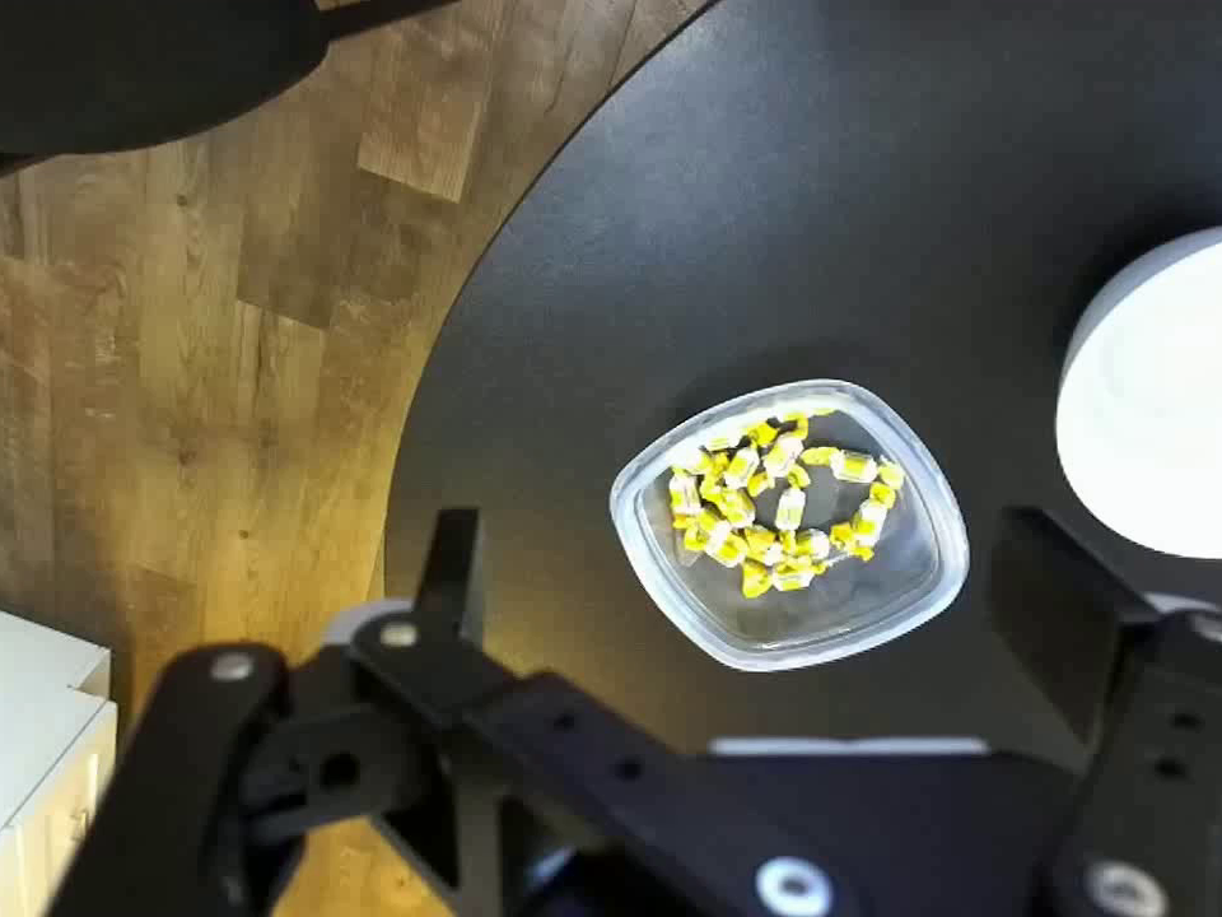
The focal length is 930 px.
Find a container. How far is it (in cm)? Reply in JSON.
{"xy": [866, 603], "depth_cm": 56.7}
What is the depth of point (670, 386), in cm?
53.2
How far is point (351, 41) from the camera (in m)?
1.156
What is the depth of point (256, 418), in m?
1.466
